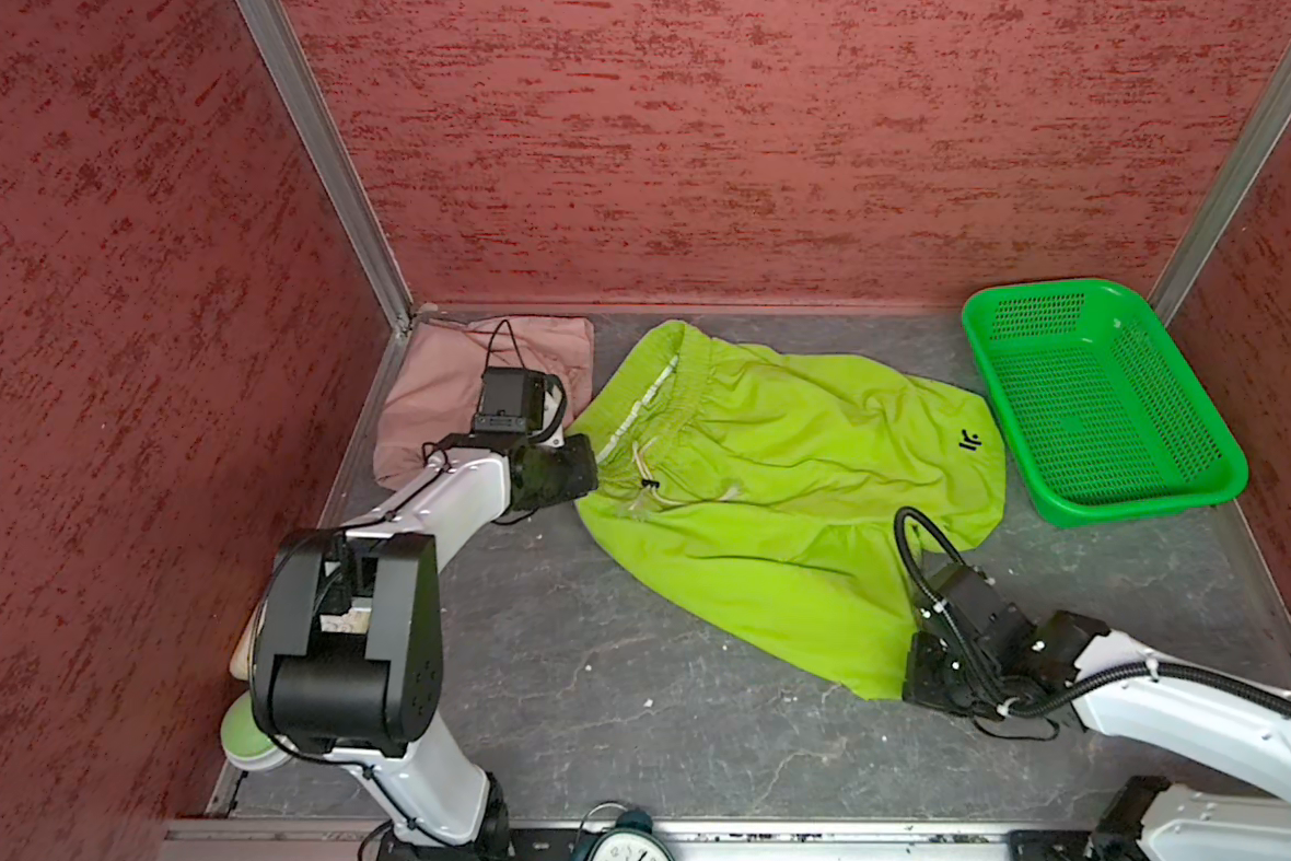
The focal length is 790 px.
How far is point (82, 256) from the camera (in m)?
0.671
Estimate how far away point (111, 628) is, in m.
0.702
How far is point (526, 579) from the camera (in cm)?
95.4
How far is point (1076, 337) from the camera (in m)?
1.184
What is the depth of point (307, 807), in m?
0.794
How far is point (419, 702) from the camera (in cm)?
49.1
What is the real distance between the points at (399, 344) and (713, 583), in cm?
68.2
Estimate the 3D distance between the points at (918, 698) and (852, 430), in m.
0.377
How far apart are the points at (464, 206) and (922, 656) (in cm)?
84.8
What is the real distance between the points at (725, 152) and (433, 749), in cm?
76.5
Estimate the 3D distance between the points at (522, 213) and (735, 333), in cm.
35.2
